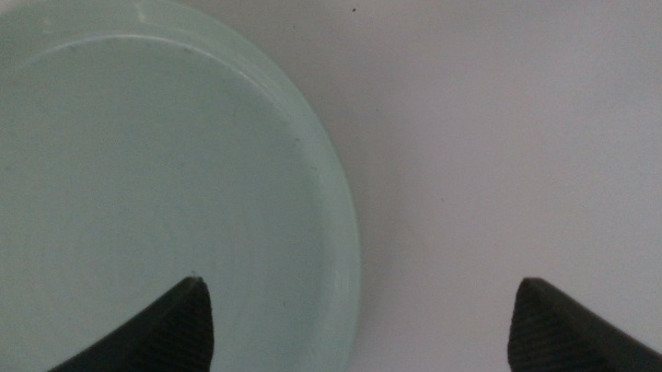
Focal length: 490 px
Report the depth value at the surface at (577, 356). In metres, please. I'd say 0.090 metres.
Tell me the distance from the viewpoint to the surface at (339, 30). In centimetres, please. Looks like 18.1 centimetres.
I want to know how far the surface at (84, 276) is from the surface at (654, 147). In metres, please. 0.212 metres
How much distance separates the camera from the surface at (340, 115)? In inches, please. 7.1 inches, roughly.
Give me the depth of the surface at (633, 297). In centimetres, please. About 17.1 centimetres from the camera.
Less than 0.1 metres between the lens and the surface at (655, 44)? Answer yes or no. No
